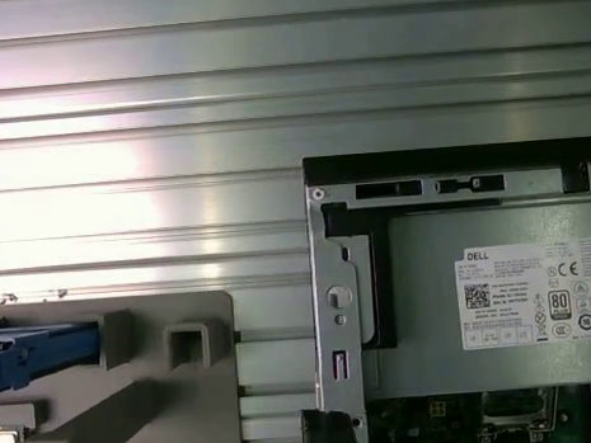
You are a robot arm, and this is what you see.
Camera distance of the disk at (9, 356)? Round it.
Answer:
23 cm
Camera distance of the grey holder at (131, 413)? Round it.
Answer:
32 cm
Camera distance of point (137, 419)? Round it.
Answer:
33 cm
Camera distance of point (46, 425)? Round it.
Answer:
36 cm
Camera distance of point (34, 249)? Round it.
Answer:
38 cm
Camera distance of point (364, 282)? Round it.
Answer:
20 cm
